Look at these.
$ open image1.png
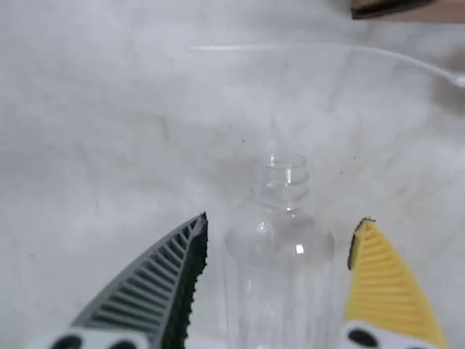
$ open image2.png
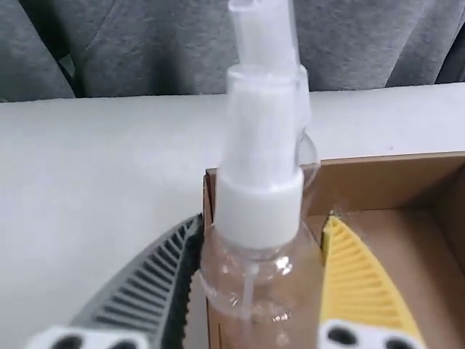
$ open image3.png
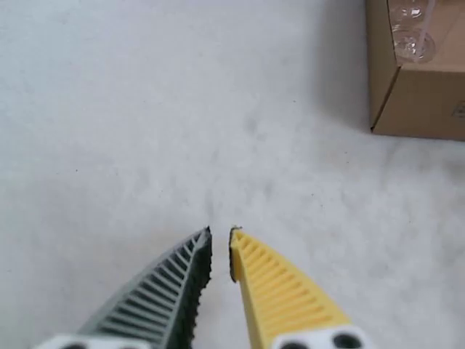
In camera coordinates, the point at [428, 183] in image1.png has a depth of 13.7 cm.
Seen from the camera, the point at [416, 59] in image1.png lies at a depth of 12.0 cm.
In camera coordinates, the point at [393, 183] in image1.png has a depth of 13.6 cm.
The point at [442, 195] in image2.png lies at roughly 20.9 cm from the camera.
